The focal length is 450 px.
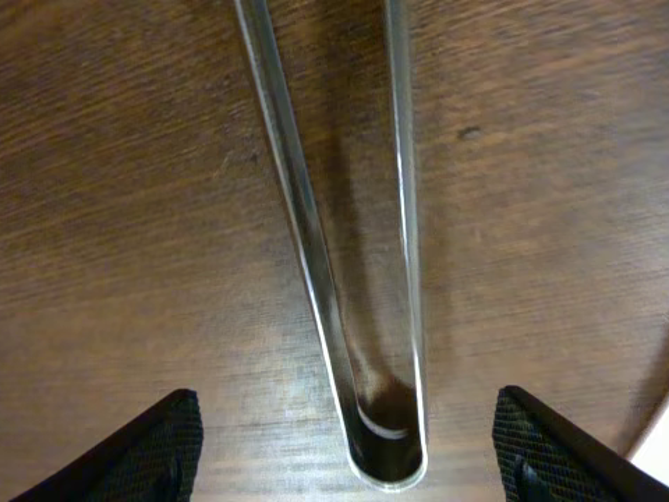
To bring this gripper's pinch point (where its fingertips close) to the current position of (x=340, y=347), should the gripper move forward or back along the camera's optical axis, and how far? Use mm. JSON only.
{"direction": "forward", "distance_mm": 41}

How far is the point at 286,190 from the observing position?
118mm

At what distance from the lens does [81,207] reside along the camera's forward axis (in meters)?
0.136

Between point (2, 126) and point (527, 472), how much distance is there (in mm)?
157

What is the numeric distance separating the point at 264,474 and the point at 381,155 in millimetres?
130

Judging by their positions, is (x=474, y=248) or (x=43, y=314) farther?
(x=43, y=314)

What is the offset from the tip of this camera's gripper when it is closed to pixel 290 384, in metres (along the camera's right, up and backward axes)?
(-0.017, -0.009, -0.052)

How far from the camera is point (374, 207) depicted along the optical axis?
115mm

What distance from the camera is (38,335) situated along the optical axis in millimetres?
165

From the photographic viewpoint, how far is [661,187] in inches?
3.83

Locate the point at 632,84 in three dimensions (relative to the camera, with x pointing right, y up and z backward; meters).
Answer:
(0.061, 0.034, -0.090)

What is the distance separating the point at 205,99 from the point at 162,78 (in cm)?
1.2

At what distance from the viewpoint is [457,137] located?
103 mm

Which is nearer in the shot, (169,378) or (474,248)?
(474,248)

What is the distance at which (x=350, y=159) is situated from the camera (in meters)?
0.111

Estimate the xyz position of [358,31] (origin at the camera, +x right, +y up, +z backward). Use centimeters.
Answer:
(0.5, 4.8, -9.8)

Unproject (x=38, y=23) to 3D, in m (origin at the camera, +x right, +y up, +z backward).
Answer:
(-0.073, 0.057, -0.114)

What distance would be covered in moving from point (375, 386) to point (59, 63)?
4.92 inches

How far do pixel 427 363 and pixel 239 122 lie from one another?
0.278 ft

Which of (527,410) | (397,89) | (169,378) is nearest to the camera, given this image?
(527,410)

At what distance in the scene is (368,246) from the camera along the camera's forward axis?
0.393 ft

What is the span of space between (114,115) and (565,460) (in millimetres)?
126

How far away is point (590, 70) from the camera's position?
91mm

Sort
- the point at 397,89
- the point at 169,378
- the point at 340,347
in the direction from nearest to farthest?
the point at 397,89, the point at 340,347, the point at 169,378

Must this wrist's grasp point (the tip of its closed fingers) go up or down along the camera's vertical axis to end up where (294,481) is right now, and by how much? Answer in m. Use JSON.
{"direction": "down", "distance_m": 0.052}

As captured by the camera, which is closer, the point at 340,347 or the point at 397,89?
the point at 397,89

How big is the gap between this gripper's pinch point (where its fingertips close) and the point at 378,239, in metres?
0.045
